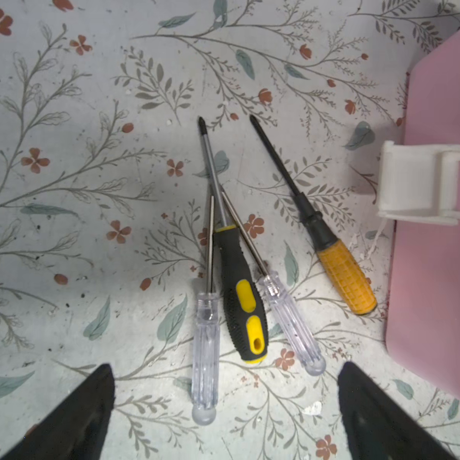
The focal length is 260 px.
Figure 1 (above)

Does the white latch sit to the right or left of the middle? right
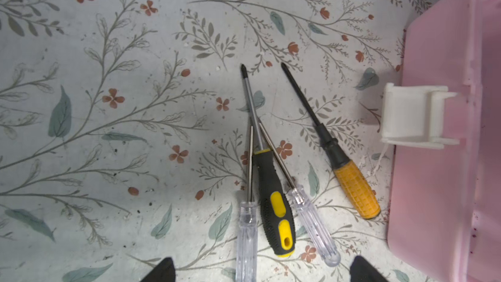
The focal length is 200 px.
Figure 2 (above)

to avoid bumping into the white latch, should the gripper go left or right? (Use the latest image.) left
